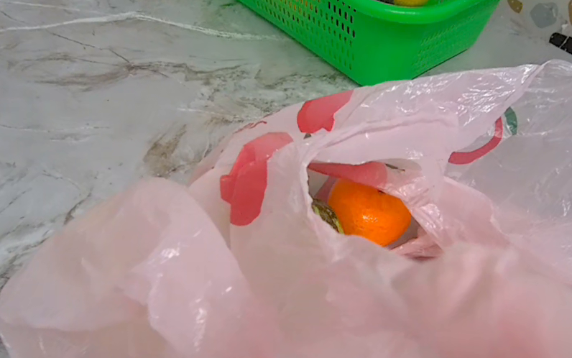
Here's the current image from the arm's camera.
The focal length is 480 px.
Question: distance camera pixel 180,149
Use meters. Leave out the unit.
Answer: 0.425

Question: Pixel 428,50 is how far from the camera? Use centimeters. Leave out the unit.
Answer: 48.3

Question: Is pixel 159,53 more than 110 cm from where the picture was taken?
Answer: no

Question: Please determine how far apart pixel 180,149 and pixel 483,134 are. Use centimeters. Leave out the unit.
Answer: 25.2

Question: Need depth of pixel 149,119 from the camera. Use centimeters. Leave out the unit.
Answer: 44.9

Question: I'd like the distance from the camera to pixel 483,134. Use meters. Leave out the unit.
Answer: 0.273

